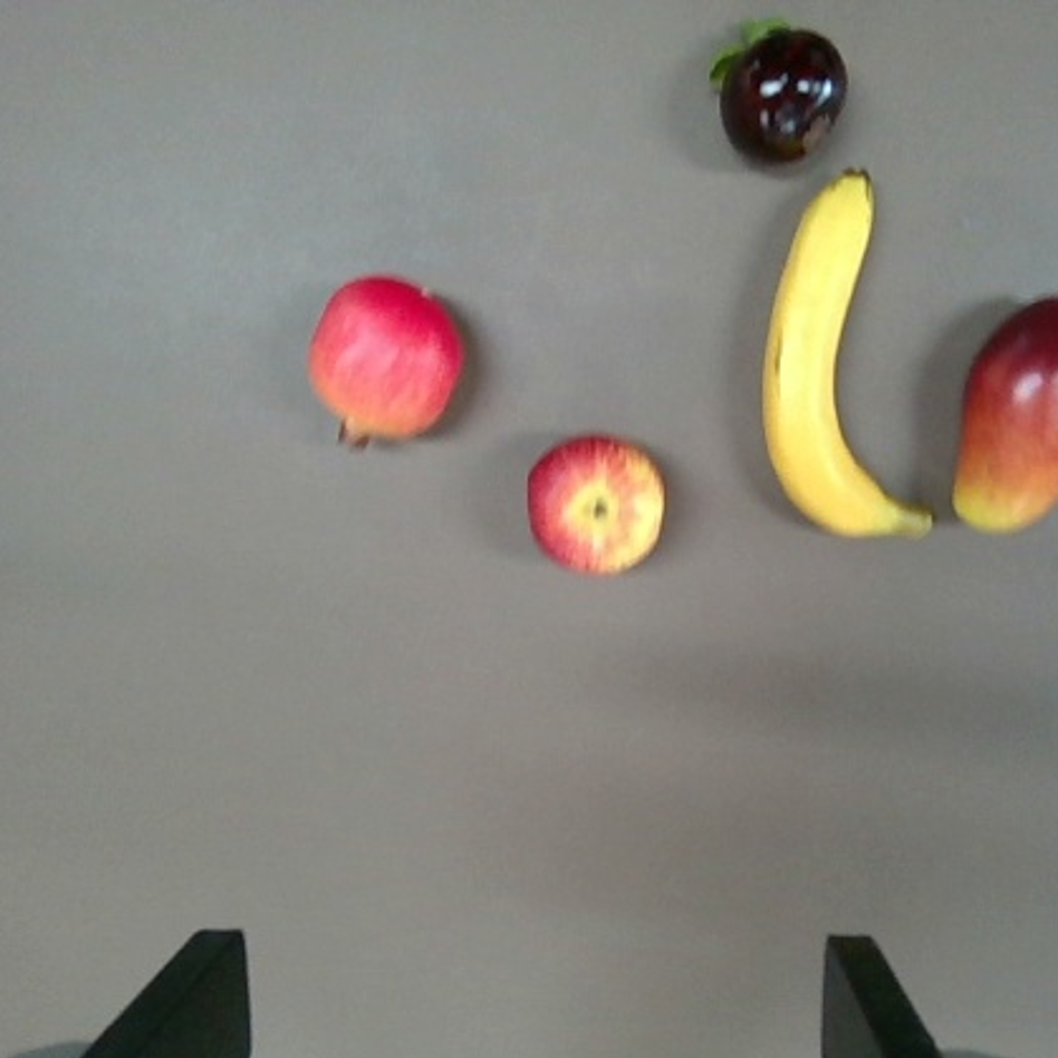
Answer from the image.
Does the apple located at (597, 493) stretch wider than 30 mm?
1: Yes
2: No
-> 1
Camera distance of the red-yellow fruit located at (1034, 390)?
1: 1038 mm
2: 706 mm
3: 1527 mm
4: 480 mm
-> 4
